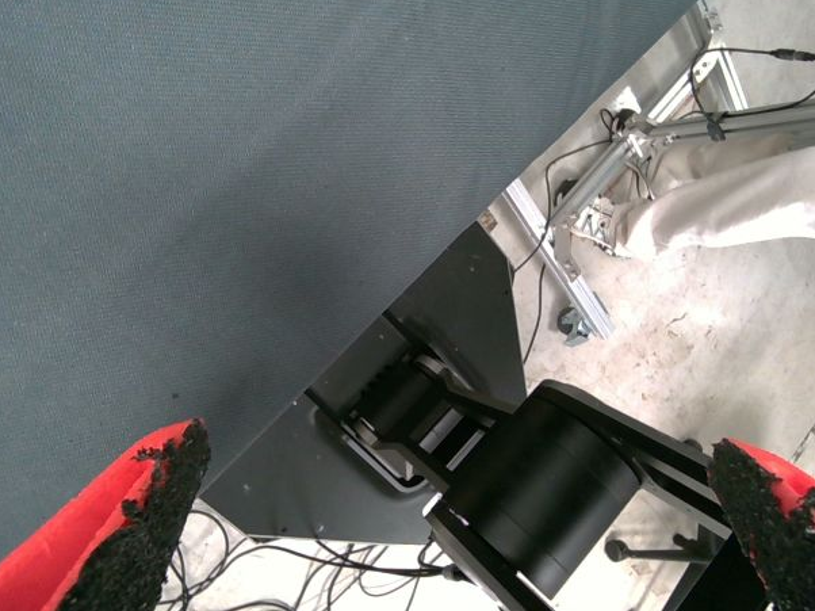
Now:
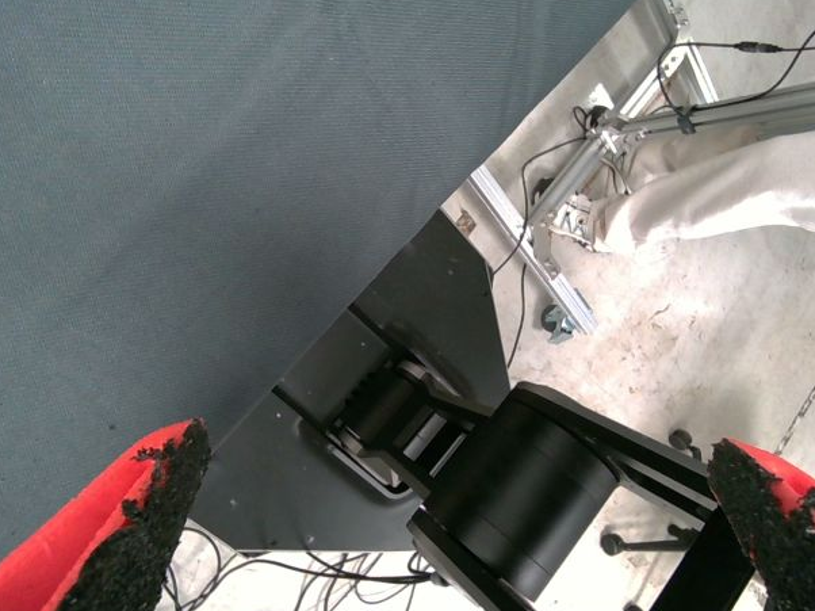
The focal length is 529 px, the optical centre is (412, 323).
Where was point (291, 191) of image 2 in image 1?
[360, 170]
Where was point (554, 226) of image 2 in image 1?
[575, 229]
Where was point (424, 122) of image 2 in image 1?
[491, 108]
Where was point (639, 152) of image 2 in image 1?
[665, 157]
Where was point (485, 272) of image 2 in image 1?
[506, 271]
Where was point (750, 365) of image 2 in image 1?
[765, 377]
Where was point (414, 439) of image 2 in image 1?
[430, 433]
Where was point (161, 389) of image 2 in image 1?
[224, 361]
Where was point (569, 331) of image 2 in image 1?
[585, 334]
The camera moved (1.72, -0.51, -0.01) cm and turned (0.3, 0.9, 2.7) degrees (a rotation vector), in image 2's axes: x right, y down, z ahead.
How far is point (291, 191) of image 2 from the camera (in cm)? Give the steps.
Same point in image 1: (360, 170)
Lens distortion: small
With the camera's turn undone = (360, 170) rotated by (-0.3, -0.9, -2.7) degrees = (345, 176)
Parallax in x = 345 - 291 = 54 px
Pixels from centre = 345 - 412 = -67 px
Depth = (focal length × move right - pixels from centre × move ahead) / parallax = (529 × 1.72 - (-67) × (-0.01)) / 54 = (909.88 - 0.67) / 54 = 909.21 / 54 = 16.8 cm
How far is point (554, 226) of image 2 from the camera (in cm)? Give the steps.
Same point in image 1: (575, 229)
Lens distortion: small
With the camera's turn undone = (575, 229) rotated by (-0.3, -0.9, -2.7) degrees = (561, 225)
Parallax in x = 561 - 554 = 7 px, too small to triangulate
Depth by eye ≈ 119.7 cm
